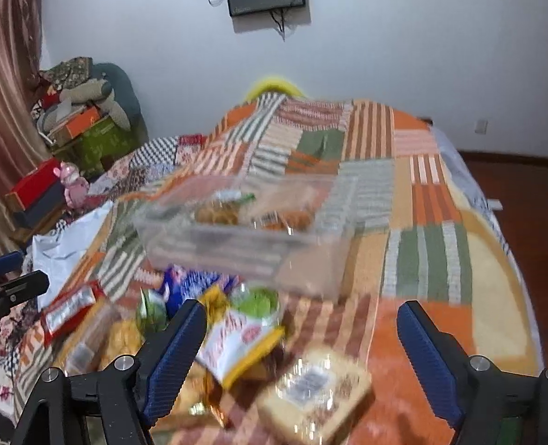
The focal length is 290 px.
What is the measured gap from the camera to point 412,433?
147 millimetres

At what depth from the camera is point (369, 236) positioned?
35.7 centimetres

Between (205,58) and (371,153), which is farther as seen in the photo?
(205,58)

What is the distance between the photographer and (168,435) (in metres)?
0.168

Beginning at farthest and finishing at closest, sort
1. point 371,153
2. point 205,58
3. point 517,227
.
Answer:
point 205,58 → point 517,227 → point 371,153

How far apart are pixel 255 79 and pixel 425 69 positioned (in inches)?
38.01

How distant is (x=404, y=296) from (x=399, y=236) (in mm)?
99

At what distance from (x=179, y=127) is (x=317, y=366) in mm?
1833

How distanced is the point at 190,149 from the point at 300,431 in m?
1.091

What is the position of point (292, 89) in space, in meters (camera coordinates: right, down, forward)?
(0.091, -0.739, 1.472)

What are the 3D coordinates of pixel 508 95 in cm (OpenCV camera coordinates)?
(140.7, -81.2, 118.4)

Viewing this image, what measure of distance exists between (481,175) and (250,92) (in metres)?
1.463

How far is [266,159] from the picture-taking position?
2.059 ft

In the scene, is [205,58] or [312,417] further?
[205,58]

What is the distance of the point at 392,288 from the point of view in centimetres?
26.5

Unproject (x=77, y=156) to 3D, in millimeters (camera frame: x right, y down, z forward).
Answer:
(-1184, -398, 1389)

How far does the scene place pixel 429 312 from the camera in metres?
0.237

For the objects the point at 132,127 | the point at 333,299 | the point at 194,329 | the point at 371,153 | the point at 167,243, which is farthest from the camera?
the point at 132,127

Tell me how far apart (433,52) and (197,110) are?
142.5cm

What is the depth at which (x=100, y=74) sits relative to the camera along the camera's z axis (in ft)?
4.639

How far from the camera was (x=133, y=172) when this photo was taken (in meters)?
1.089

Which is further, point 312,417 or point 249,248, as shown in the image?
point 249,248

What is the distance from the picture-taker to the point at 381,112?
0.699 metres
